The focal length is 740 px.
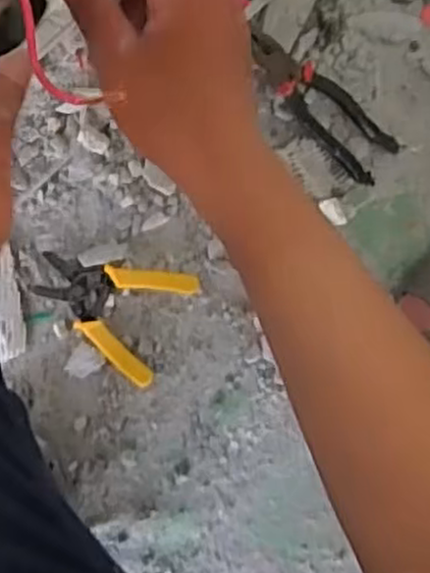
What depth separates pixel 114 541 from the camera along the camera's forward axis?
0.76 metres

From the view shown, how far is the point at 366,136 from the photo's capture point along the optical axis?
723 millimetres

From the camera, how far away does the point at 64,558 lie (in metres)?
0.41

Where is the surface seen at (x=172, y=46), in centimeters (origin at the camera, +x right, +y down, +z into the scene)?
(-1.8, -10.4, 30.9)

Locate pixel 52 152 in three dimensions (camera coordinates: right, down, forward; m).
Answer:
(-0.150, -0.123, 0.668)

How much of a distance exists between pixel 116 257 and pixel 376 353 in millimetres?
418

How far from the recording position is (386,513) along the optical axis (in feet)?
1.08

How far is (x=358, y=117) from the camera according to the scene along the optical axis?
713 millimetres

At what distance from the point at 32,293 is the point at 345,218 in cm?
30.5

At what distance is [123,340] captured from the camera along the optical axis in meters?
0.72

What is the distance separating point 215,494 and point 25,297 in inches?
10.47

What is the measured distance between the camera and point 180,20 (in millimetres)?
308

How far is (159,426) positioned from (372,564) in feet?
1.37

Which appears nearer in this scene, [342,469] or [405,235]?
[342,469]

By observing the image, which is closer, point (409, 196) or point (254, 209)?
point (254, 209)

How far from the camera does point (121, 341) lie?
0.72m

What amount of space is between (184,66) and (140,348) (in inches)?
17.60

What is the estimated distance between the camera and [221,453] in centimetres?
76.4

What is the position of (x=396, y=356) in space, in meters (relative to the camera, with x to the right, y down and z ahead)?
(0.074, 0.027, 0.318)

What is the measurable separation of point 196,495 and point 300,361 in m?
0.46
